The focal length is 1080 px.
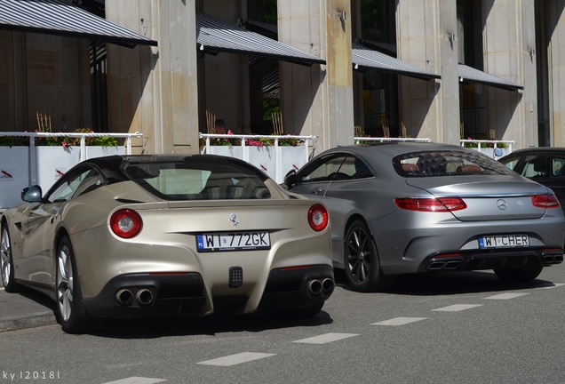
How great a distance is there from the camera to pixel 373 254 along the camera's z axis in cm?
1072

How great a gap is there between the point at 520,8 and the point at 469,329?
2948 cm

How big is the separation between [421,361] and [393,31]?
1262 inches

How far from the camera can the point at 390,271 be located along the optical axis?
417 inches

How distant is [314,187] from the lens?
1207 cm

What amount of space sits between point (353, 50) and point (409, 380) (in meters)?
23.3

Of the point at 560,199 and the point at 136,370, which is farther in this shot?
the point at 560,199

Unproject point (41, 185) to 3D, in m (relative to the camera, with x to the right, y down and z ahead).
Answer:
(-3.88, -0.11, 17.41)

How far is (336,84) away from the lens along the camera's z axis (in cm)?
2575

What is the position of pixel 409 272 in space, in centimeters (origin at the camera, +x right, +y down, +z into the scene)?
(122, 77, 1038)

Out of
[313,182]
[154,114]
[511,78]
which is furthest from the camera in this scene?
[511,78]

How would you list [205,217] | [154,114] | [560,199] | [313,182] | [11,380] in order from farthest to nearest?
[154,114]
[560,199]
[313,182]
[205,217]
[11,380]

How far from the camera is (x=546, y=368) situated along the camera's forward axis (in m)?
6.47

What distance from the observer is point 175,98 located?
818 inches

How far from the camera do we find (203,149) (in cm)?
2144

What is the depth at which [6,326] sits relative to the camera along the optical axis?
28.6ft

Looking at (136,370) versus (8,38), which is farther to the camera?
(8,38)

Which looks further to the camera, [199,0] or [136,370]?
[199,0]

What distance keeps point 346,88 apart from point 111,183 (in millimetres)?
18180

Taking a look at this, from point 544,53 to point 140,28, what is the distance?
27958mm

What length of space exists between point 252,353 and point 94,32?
12.3 meters

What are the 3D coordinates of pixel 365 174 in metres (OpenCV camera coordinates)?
(0.87, -0.18, 11.28)

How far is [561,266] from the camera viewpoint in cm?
1353
